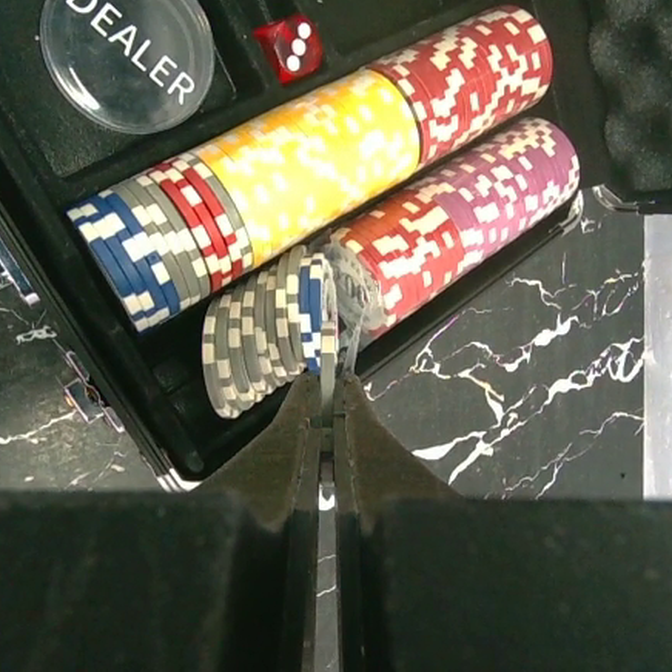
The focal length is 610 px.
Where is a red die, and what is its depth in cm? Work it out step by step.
Pixel: (292, 40)
Endpoints: (280, 20), (303, 74)
Apparent size = sqrt((303 - 280)**2 + (74 - 20)**2) = 59 px
Real size ~ 1.7 cm
Depth = focal length * real size / apparent size = 610 * 1.7 / 59 = 17.6 cm
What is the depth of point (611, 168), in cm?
25.3
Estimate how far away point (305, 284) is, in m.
0.182
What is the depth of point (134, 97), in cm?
18.0
